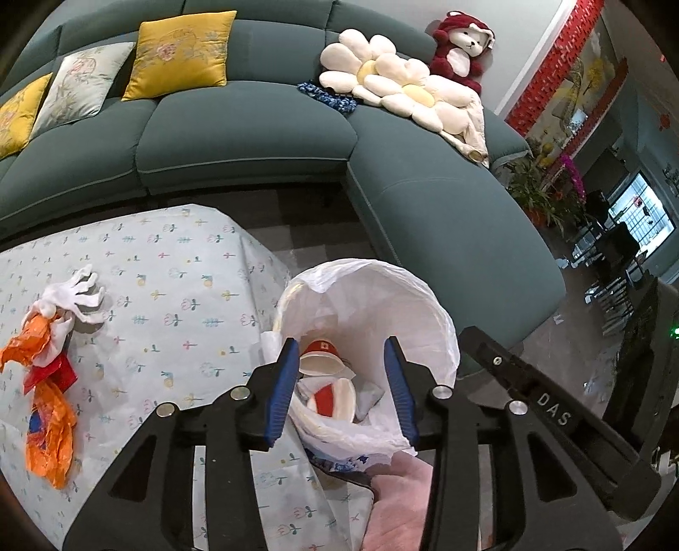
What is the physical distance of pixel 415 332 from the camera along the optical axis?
1.300 ft

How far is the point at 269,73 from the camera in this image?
847mm

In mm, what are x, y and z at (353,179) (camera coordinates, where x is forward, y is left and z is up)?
(792, -40, 307)

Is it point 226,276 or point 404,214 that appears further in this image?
point 404,214

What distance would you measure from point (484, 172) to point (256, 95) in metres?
0.928

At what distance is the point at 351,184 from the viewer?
0.808m

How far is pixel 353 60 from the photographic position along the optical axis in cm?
91.3

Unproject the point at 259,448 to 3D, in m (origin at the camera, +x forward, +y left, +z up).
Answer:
(0.065, 0.025, -0.054)

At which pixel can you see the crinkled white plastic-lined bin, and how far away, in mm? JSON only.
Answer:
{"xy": [441, 321], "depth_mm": 357}

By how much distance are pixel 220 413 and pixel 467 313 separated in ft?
1.828

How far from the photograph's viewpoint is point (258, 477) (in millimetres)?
201

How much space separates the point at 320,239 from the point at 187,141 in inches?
23.87

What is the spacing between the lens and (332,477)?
307 millimetres

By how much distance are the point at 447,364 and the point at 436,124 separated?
1.033 m

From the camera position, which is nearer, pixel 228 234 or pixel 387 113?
pixel 228 234

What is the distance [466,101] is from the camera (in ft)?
3.119

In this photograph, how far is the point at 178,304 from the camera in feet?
0.900

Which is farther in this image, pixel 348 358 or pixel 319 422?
pixel 348 358
